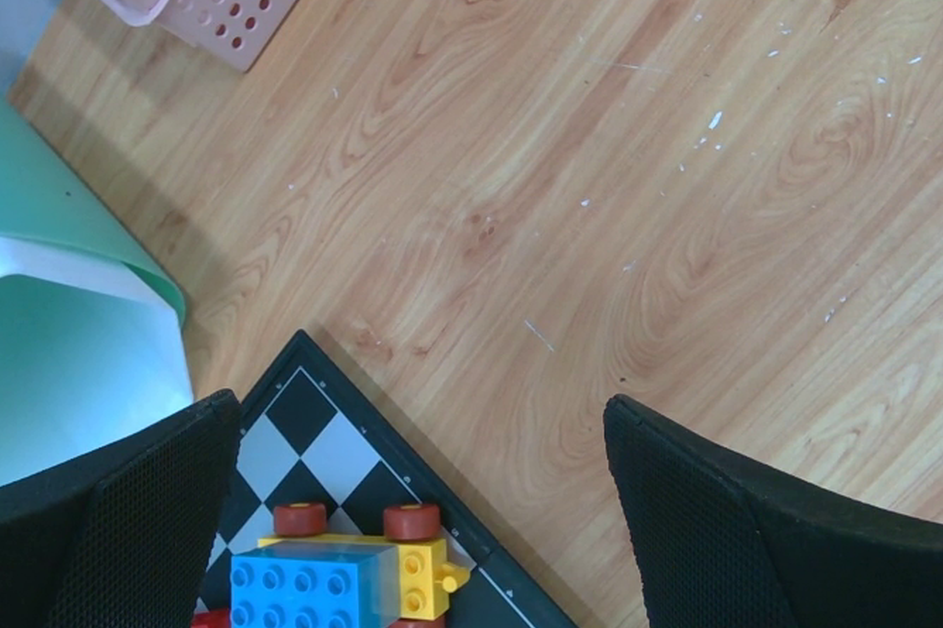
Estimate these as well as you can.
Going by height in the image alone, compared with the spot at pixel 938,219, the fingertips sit lower.
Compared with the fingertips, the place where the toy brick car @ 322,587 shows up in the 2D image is lower.
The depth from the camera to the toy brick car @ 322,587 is 245 millimetres.
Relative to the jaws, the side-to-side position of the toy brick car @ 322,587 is 40 millimetres to the left.
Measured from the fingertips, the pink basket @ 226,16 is 322 millimetres away.
